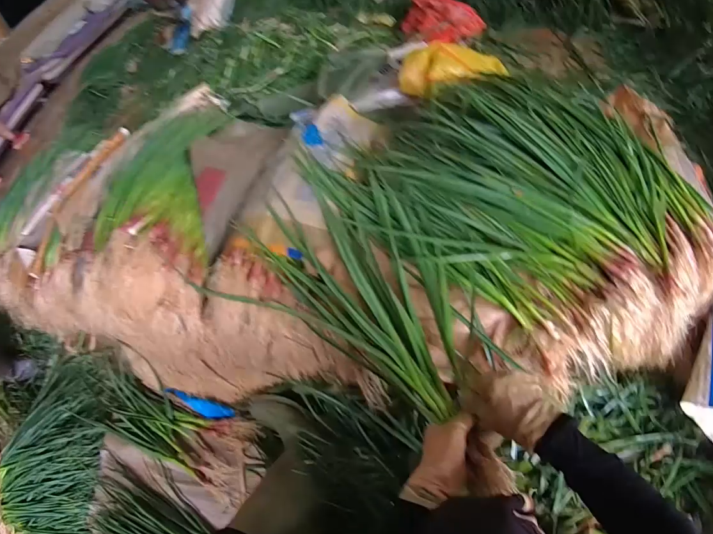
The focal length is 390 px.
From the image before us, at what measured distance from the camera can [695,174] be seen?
610 millimetres

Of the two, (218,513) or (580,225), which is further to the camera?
(218,513)

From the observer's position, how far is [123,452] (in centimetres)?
83.8

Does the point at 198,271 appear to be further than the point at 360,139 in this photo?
No

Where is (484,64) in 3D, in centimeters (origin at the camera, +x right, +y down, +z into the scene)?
(40.7, -69.1, 114.1)

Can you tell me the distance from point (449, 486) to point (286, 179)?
1.994 ft

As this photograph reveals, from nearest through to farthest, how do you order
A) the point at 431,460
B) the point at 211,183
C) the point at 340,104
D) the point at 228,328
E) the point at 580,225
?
1. the point at 431,460
2. the point at 580,225
3. the point at 228,328
4. the point at 211,183
5. the point at 340,104

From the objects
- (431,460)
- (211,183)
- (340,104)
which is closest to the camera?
(431,460)

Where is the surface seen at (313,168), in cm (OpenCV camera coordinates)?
(-8.5, -19.3, 75.2)

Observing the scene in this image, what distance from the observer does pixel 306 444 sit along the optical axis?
67.4cm

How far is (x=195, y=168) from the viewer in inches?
30.70

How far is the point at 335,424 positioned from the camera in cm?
70.8

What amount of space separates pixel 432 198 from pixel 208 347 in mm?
494

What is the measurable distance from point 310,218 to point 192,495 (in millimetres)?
706

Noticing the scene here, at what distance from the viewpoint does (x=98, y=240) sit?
0.679 meters

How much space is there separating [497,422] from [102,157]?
4.202ft

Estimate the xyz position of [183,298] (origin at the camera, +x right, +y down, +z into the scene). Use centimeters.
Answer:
(-31.4, 5.1, 66.2)

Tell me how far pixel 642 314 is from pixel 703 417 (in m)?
0.253

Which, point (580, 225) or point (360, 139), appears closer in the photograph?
point (580, 225)

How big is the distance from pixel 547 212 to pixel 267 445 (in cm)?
73.5

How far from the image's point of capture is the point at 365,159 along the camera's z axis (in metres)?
0.774

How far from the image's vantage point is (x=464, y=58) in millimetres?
1128

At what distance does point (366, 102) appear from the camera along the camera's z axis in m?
1.096
